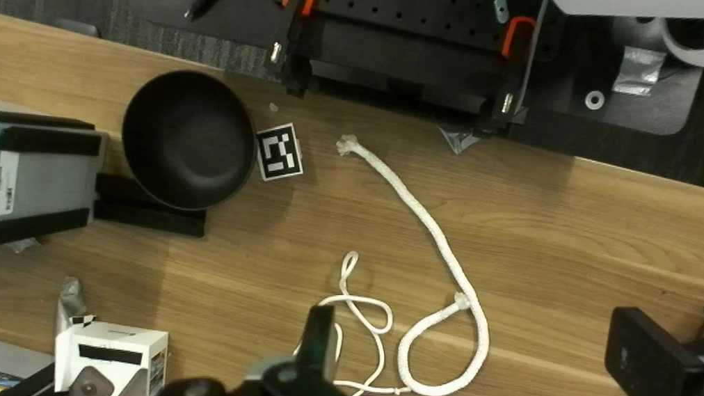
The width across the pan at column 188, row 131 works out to 6.5 in.
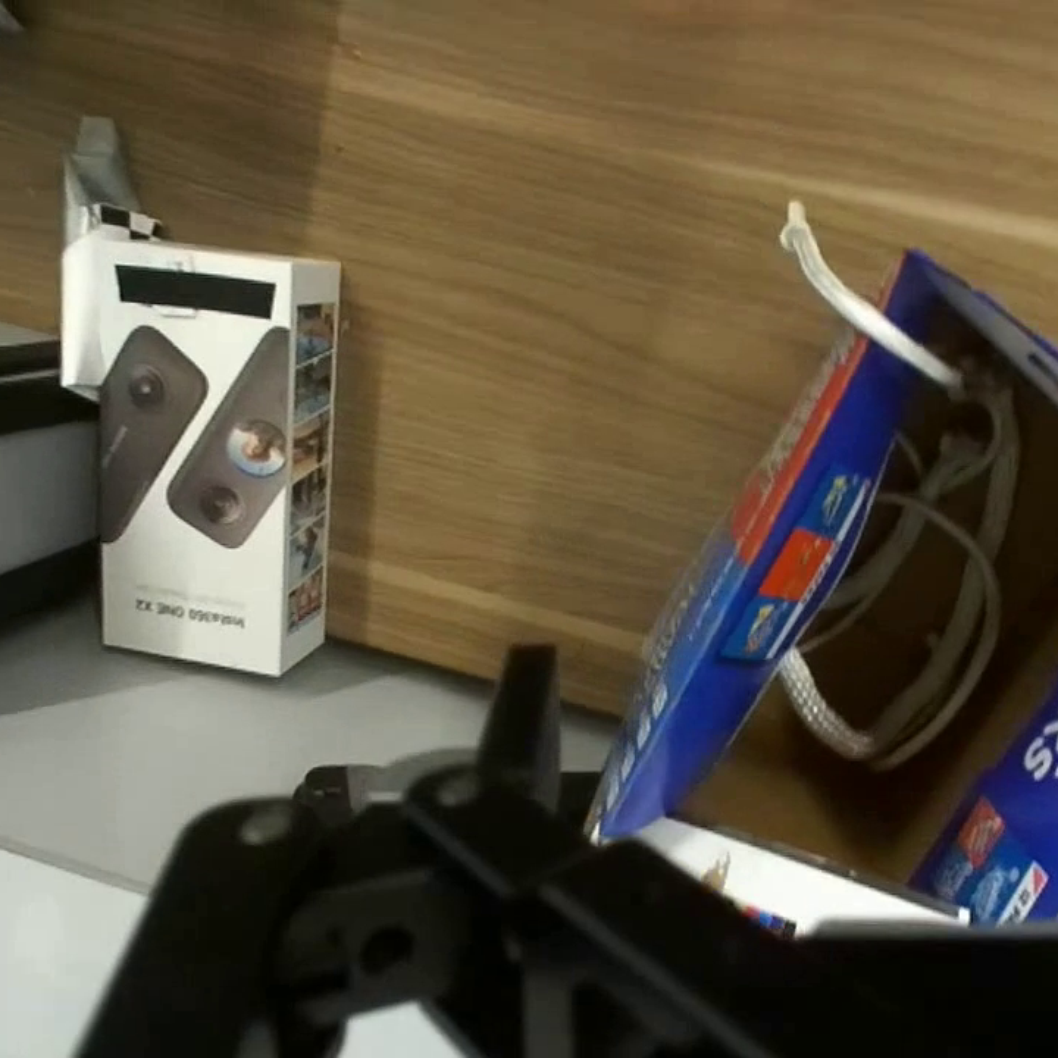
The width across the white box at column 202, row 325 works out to 4.9 in.
